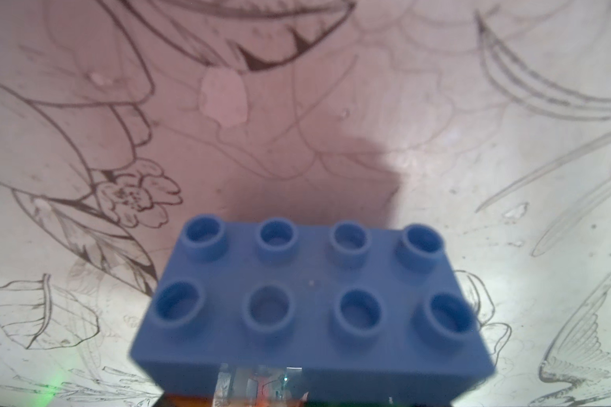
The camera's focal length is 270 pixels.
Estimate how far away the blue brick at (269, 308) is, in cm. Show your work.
Physical size ≈ 6.5 cm
Edge pixels: (151, 303), (475, 317)
Apparent size = √((475 - 151)² + (317 - 303)²) = 324 px
Distance = focal length · physical size / apparent size = 270 · 6.5 / 324 = 5.4 cm
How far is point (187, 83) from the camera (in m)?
0.061
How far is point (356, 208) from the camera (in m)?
0.082
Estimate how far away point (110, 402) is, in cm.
17.6
